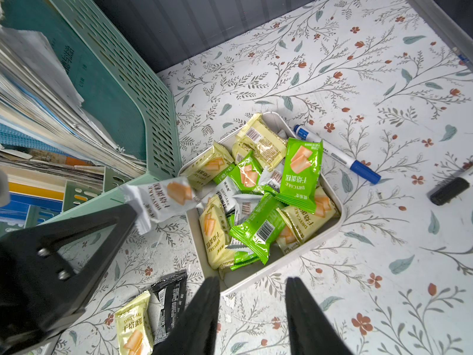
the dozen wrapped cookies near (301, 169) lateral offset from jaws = Right 6 cm
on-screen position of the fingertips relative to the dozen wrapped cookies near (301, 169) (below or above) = Below
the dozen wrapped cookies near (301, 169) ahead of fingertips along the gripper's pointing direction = 16 cm
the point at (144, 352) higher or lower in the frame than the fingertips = Lower
